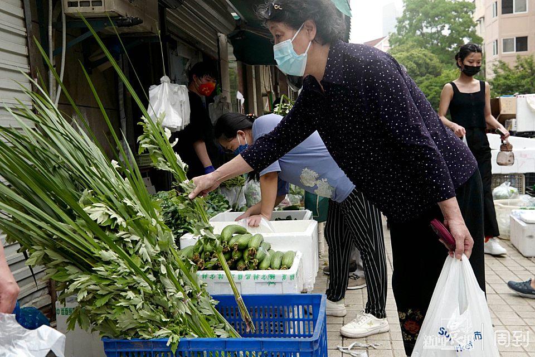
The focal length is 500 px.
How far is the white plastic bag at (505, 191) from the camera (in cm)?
701.2
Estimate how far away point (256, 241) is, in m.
2.873
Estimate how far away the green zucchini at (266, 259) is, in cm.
274.6
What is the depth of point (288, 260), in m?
2.752
